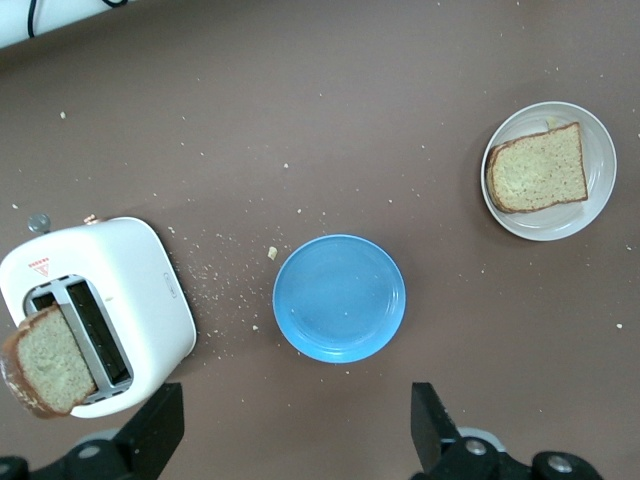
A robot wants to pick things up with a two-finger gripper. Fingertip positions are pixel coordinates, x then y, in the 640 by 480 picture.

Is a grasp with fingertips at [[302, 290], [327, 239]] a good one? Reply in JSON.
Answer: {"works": false, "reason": "too_narrow"}

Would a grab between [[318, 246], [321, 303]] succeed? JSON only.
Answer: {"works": false, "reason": "too_narrow"}

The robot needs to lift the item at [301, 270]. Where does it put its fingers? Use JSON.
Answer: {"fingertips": [[329, 289], [334, 230]]}

